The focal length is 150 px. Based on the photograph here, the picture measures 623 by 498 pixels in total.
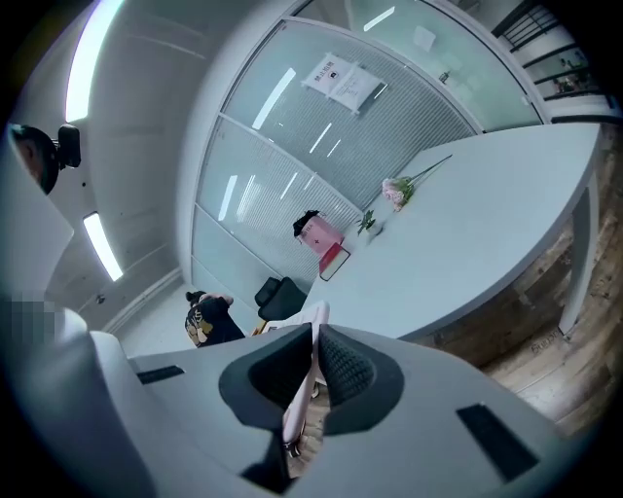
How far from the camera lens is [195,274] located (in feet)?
8.200

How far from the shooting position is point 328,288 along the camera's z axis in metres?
0.623

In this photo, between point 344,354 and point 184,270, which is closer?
point 344,354

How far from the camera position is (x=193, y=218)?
5.668 feet

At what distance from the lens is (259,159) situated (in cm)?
114.0

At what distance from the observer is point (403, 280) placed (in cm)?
27.2

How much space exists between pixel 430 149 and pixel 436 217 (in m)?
0.695

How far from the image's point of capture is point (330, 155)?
3.243ft

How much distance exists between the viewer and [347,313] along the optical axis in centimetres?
36.9

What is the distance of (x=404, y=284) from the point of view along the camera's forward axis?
0.864ft

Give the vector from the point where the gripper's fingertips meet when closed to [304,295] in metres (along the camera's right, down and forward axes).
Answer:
(-0.101, 0.424, 1.438)

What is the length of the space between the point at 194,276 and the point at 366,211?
11.107 feet

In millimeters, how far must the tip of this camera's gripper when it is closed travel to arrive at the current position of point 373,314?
234

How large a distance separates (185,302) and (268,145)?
357.9 centimetres

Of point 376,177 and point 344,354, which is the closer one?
point 344,354

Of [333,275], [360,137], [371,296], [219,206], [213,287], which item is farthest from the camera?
[213,287]

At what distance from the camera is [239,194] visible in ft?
4.458

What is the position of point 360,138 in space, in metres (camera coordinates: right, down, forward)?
(0.331, -0.805, 0.873)

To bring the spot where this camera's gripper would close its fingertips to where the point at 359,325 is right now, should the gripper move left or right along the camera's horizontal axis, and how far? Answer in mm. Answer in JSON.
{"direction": "right", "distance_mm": 106}

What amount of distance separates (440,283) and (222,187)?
6.079 ft

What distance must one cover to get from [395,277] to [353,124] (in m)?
1.103

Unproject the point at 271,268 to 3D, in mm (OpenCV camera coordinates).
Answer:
(-513, 213, 1701)

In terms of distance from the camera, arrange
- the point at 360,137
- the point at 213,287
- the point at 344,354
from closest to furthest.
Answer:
the point at 344,354 < the point at 360,137 < the point at 213,287

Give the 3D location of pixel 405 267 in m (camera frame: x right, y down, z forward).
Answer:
(0.201, 0.037, 0.293)

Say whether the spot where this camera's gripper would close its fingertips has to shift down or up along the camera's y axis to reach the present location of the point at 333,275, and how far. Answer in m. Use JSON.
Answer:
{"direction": "down", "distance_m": 0.063}

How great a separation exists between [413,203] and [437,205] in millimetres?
144

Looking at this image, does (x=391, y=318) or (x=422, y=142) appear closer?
(x=391, y=318)
